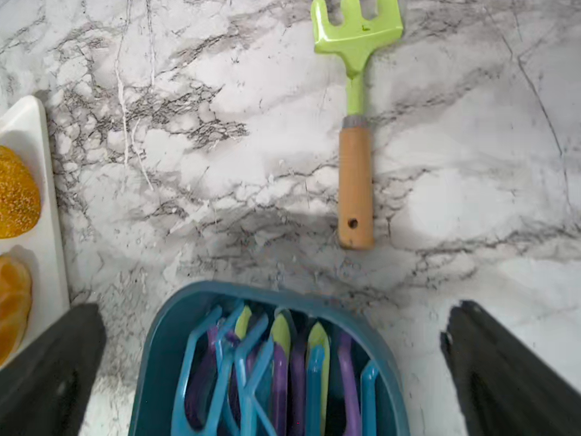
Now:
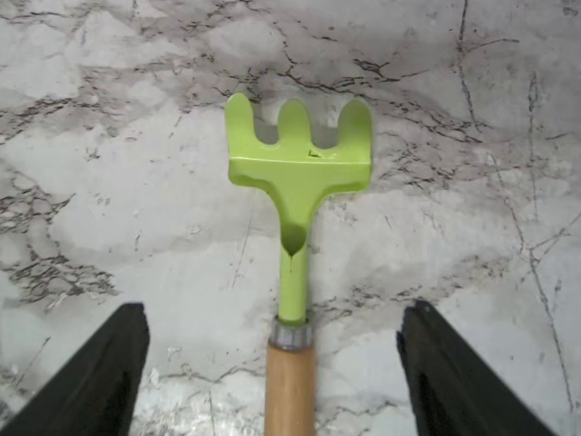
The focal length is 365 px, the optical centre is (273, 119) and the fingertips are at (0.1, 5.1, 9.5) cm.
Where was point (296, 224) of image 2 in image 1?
[356, 70]
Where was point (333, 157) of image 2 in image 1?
[378, 27]
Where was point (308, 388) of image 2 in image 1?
[365, 151]
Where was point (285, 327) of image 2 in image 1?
[350, 117]
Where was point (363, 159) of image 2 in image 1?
[397, 25]
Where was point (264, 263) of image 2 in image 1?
[338, 99]
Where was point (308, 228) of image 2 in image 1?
[364, 71]
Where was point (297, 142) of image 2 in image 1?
[354, 20]
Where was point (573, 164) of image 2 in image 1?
out of view
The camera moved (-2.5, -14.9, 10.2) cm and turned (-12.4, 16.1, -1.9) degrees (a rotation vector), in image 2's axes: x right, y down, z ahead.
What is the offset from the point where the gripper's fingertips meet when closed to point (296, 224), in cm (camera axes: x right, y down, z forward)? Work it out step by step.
Same point in image 1: (356, 70)
Lens distortion: small
With the camera's turn undone = (356, 70) rotated by (12.4, -16.1, 1.9) degrees = (256, -11)
Shift in y = -11 - 224 = -235 px
Pixels from centre = -11 - 119 = -130 px
Depth = (focal length * move down - pixels from centre * move ahead) / shift = (365 * (-14.9) - (-130) * 10.2) / (-235) = (-5438.5 - (-1326)) / (-235) = -4112.5 / (-235) = 17.5 cm
Right of the camera ~ 1.1 cm
Down from the camera ~ 4.7 cm
From the fingertips = (right, down, depth) - fingertips = (1.1, 4.7, 17.5) - (0.1, 5.1, 9.5) = (1.0, -0.4, 8.0) cm
Between the fingers? no
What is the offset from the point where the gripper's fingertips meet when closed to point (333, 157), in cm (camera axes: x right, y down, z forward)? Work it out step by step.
Same point in image 1: (378, 27)
Lens distortion: small
With the camera's turn undone = (378, 27) rotated by (12.4, -16.1, 1.9) degrees = (281, -56)
Shift in y = -56 - 157 = -213 px
Pixels from centre = -56 - 119 = -175 px
Depth = (focal length * move down - pixels from centre * move ahead) / shift = (365 * (-14.9) - (-175) * 10.2) / (-213) = (-5438.5 - (-1785)) / (-213) = -3653.5 / (-213) = 17.2 cm
Right of the camera ~ 2.8 cm
Down from the camera ~ 1.6 cm
From the fingertips = (right, down, depth) - fingertips = (2.8, 1.6, 17.2) - (0.1, 5.1, 9.5) = (2.7, -3.5, 7.7) cm
Between the fingers? no
